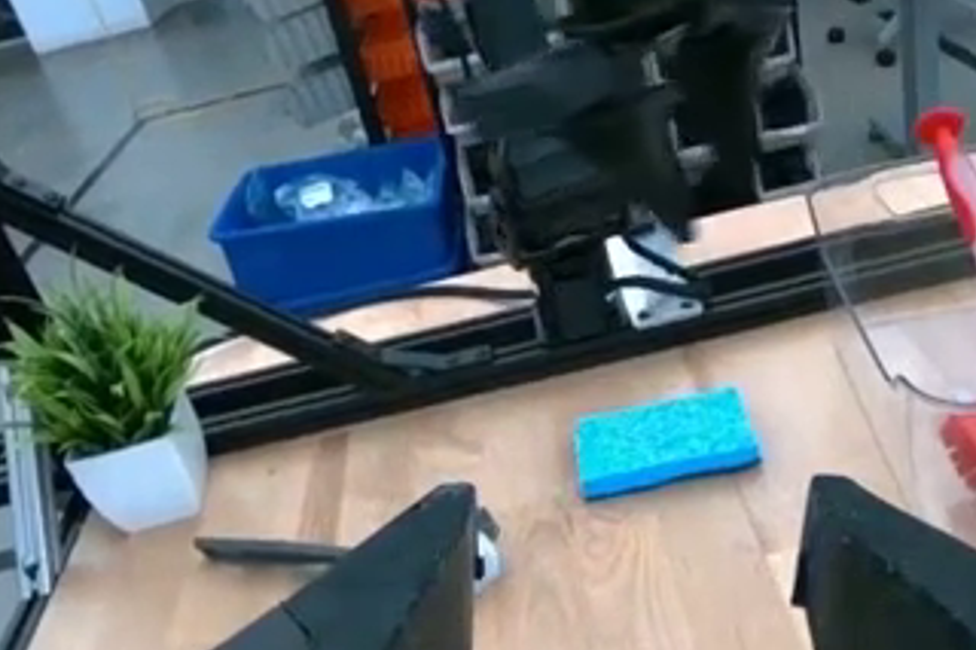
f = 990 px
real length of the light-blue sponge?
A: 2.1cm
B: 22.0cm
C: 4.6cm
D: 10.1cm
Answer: D: 10.1cm
